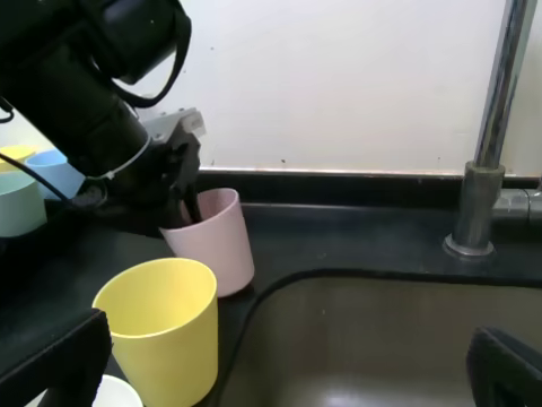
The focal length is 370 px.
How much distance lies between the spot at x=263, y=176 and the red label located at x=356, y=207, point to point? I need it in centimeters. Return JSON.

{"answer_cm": null}

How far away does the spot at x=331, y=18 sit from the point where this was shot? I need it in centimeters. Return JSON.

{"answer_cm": 41.9}

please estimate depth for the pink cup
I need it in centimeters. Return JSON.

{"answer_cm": 31.2}

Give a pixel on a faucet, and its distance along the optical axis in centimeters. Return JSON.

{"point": [490, 147], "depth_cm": 34.3}

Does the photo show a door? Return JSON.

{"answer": false}

